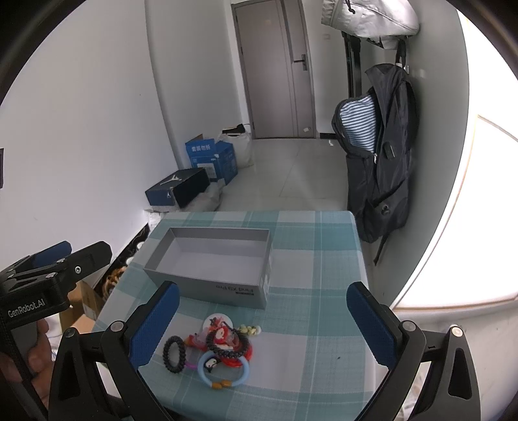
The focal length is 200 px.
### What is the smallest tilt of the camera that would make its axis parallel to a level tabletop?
35 deg

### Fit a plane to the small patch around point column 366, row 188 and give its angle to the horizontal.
78 deg

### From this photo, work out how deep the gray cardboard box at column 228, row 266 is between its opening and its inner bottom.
5.7 centimeters

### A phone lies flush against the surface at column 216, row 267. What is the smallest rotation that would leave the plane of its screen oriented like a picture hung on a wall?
89 deg

